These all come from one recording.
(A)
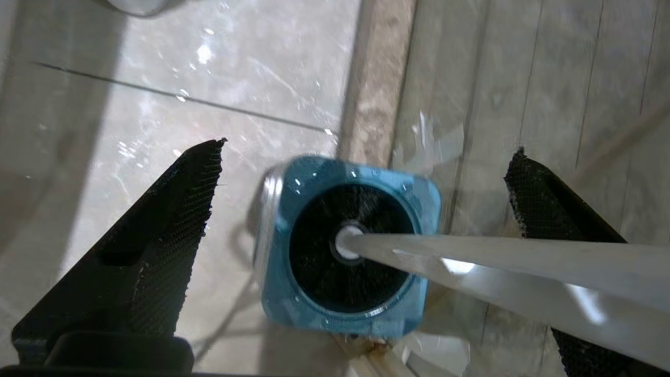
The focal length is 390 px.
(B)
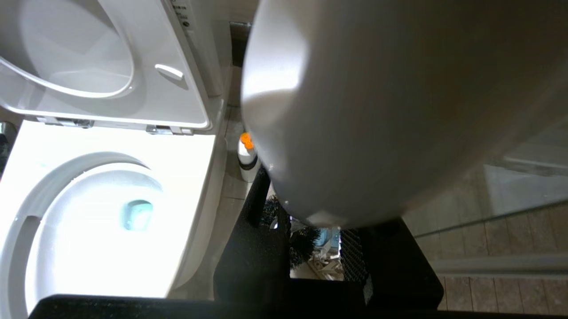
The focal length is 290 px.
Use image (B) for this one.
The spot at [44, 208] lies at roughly 60 cm from the camera.
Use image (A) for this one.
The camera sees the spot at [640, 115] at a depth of 50 cm.
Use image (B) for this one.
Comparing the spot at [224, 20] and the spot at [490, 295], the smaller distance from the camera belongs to the spot at [224, 20].
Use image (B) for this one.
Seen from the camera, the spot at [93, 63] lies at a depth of 48 cm.
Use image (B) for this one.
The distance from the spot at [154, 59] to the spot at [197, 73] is 7 cm.
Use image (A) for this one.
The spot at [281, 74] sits 40 cm from the camera.
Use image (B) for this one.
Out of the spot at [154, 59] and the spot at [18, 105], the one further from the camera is the spot at [18, 105].
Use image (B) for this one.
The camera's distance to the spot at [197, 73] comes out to 49 cm.
